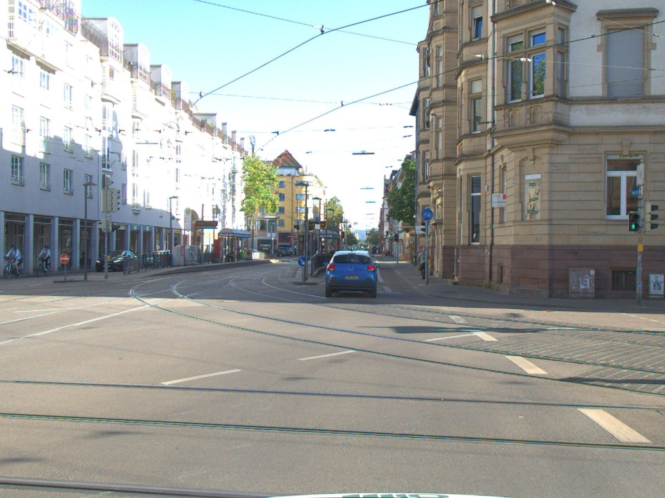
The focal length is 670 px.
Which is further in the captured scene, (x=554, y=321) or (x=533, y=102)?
(x=533, y=102)

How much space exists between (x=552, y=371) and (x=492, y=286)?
17.7 meters

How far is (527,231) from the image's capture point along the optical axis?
2306 cm

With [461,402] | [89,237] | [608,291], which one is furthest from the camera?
[89,237]

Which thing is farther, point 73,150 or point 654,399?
point 73,150

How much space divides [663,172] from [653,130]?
1.36 m

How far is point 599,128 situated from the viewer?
866 inches

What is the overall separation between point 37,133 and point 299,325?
33.8 meters

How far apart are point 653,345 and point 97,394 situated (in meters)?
9.14

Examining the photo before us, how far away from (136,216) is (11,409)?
5457cm

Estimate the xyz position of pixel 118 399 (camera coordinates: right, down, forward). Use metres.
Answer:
(-2.48, 1.67, 7.92)

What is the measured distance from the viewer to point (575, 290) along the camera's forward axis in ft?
72.0

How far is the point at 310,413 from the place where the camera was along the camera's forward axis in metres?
7.16

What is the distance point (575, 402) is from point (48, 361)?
295 inches

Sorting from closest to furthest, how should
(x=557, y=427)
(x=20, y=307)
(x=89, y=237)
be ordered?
(x=557, y=427) → (x=20, y=307) → (x=89, y=237)

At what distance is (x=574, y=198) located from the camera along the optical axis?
22.4 metres

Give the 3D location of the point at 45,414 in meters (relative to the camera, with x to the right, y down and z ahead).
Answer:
(-3.03, 1.66, 7.22)

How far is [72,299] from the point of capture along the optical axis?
20642 mm

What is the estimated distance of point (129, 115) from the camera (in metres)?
58.3

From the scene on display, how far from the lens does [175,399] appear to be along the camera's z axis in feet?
25.6

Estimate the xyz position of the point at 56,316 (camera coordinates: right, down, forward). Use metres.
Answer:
(-6.47, 1.52, 16.04)

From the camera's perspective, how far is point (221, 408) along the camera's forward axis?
739 centimetres

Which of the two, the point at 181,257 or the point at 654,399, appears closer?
the point at 654,399
